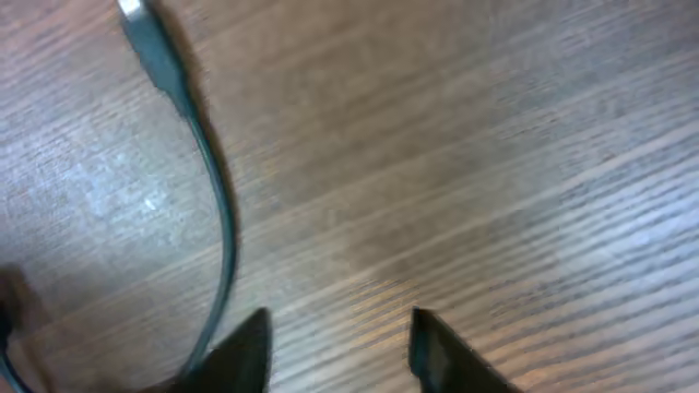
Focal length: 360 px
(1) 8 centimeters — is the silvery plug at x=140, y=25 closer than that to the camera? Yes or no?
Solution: No.
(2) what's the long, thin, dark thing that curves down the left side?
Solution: a cable
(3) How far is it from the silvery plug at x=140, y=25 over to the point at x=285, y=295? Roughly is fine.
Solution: Roughly 11 centimeters in a straight line.
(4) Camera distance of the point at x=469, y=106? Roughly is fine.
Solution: I'd say 12 centimeters.
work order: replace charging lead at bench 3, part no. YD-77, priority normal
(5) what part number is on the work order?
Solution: the part number is YD-77.
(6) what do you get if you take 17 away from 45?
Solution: 45 minus 17 is 28.
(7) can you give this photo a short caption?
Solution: a dark cable with a metal-tipped plug lies on a brown wood-grain surface.
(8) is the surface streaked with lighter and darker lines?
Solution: yes, it is
